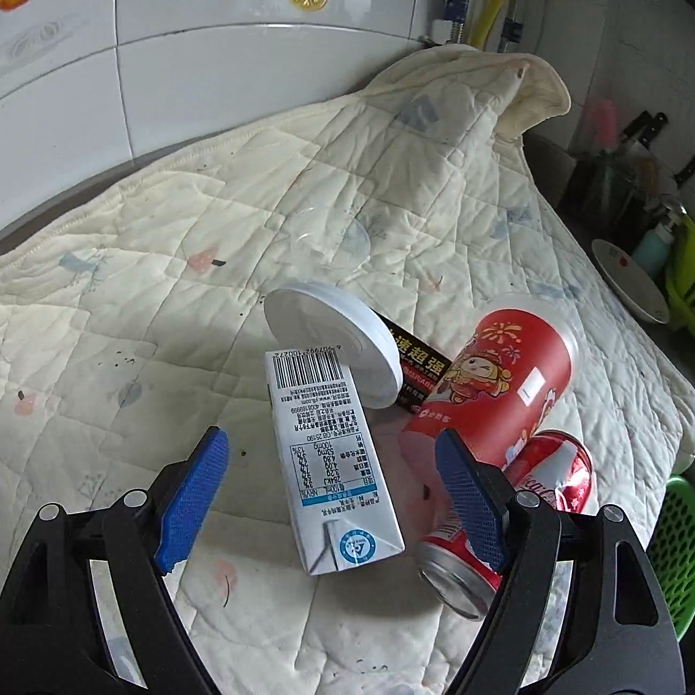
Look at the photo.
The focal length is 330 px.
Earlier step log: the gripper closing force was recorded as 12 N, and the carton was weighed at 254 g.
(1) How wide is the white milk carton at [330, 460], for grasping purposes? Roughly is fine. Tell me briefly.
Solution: Edge to edge, the white milk carton at [330, 460] spans 0.04 m.
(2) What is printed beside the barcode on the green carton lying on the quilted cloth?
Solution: The carton bearing the barcode is white rather than green, and small dark text is printed beside its barcode.
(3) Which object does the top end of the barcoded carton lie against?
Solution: The barcoded end of the carton lies against the round white lid-like object.
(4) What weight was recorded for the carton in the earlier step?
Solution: 254 g
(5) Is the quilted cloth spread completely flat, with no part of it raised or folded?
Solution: No, the far corner of the cloth is raised and folded over.
